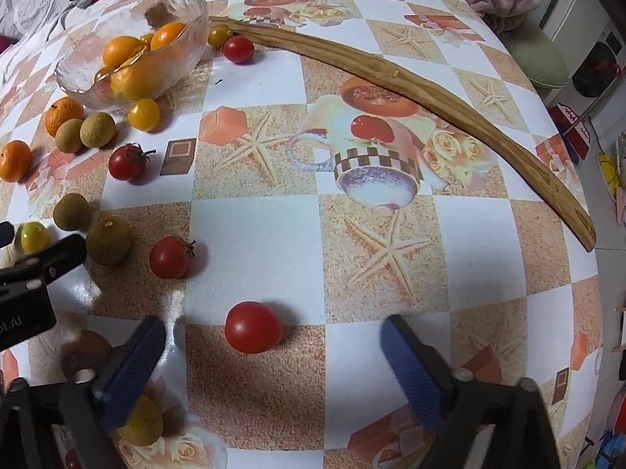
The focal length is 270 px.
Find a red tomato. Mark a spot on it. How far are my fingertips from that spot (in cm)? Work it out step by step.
Where the fingertips would meet: at (274, 317), depth ~ 12.9 cm
Red tomato: at (254, 327), depth ~ 10.3 cm
Forward = object depth - fingertip depth = 10.3 - 12.9 = -2.6 cm
Right of the fingertips ~ -0.8 cm
Down from the fingertips ~ -0.4 cm
Straight-line distance = sqrt(forward**2 + right**2 + down**2) = sqrt((-2.6)**2 + (-0.8)**2 + (-0.4)**2) = 2.7 cm
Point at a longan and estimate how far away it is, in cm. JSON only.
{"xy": [142, 423], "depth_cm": 9.5}
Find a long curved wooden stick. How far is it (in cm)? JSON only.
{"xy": [434, 89], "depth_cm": 13.9}
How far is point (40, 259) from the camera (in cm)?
9.7
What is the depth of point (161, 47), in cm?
11.6
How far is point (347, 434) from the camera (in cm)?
10.2
